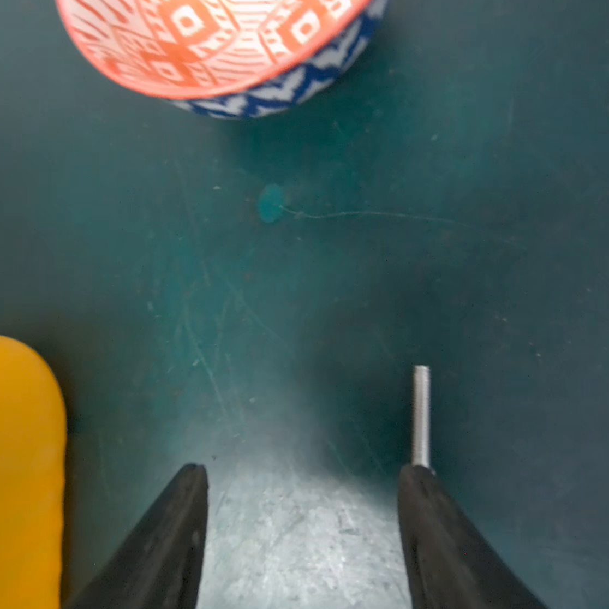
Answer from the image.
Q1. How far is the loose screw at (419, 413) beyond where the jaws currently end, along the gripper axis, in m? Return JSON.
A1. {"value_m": 0.031}

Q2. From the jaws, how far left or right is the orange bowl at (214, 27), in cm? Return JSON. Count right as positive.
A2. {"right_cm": -3.3}

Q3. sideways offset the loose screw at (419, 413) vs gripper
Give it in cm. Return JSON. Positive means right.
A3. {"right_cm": 4.3}

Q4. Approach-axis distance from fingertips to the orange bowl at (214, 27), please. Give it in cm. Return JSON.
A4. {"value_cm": 11.4}

